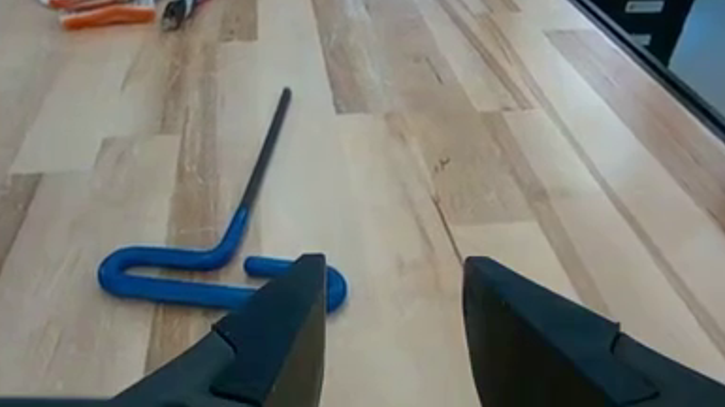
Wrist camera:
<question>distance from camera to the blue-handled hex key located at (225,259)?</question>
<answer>10.5in</answer>
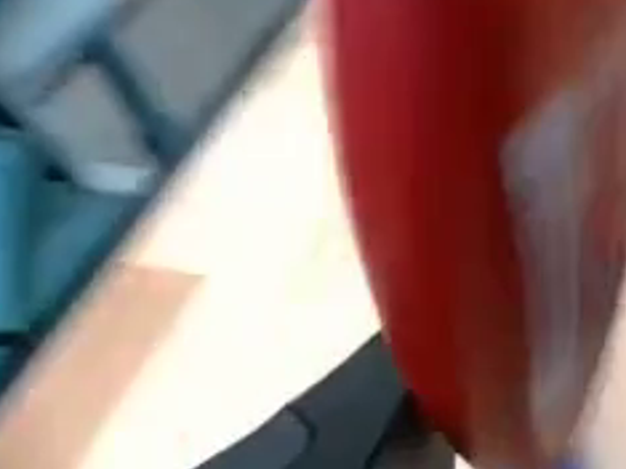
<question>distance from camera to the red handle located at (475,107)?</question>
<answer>2.3in</answer>
